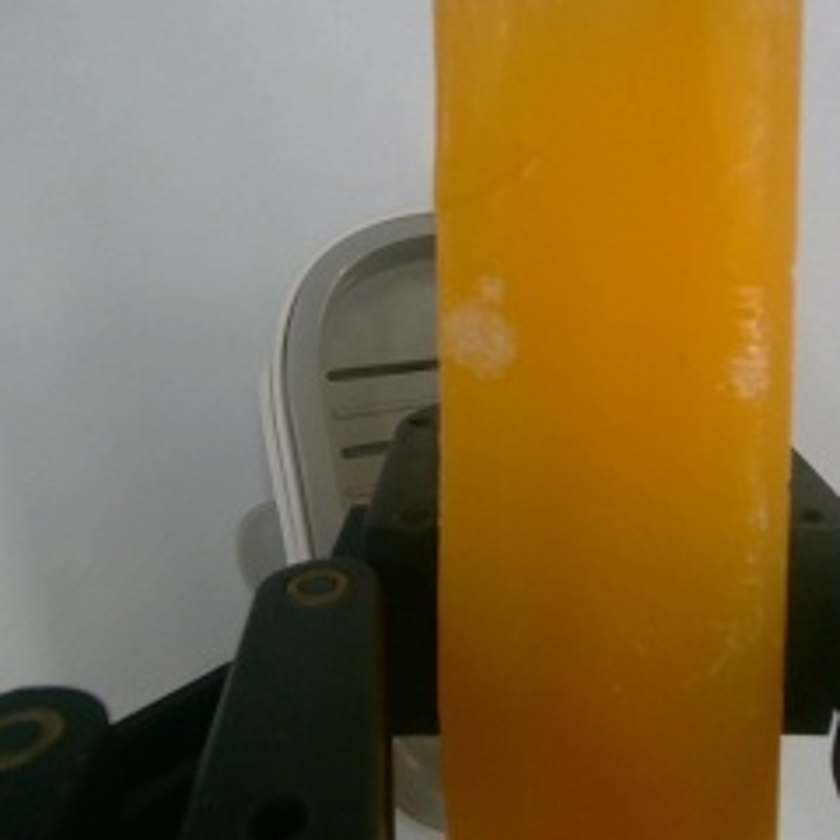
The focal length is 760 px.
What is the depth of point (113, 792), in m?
0.06
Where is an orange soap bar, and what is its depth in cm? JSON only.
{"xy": [614, 99], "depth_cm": 6.6}
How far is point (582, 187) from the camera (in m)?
0.07
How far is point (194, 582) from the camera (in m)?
0.18
